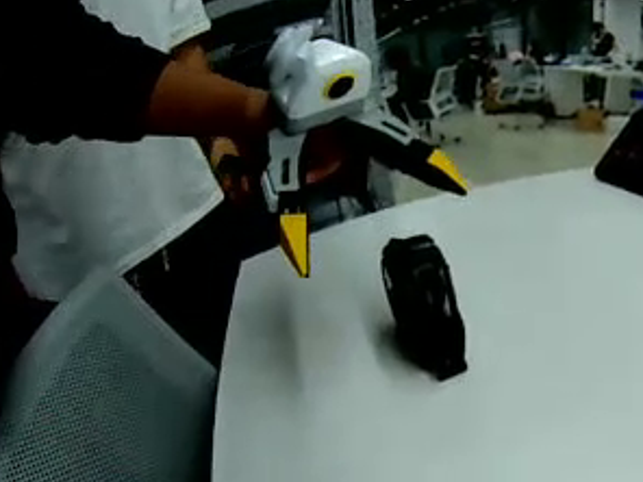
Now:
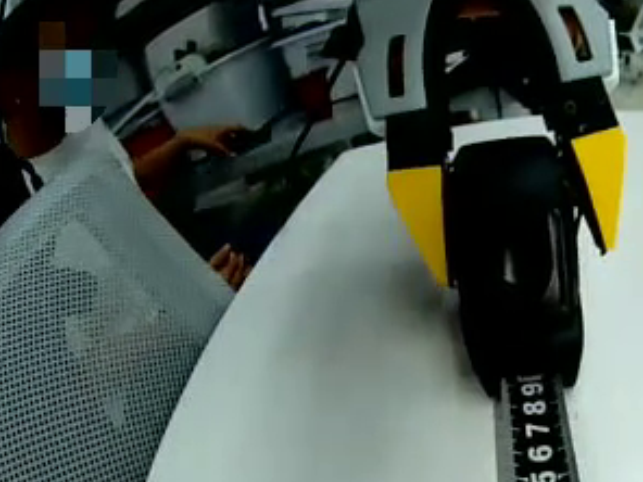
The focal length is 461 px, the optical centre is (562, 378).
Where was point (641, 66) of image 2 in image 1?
[442, 129]
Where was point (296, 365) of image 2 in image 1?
[298, 388]
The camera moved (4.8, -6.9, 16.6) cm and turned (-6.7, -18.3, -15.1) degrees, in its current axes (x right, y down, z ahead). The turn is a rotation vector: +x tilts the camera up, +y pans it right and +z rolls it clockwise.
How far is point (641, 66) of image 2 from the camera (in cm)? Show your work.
Same point in image 1: (442, 129)
Lens distortion: too large to triangulate
Estimated depth ≈ 356.4 cm
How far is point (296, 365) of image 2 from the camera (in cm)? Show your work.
Same point in image 1: (298, 388)
Lens distortion: too large to triangulate
Estimated depth ≈ 21.2 cm
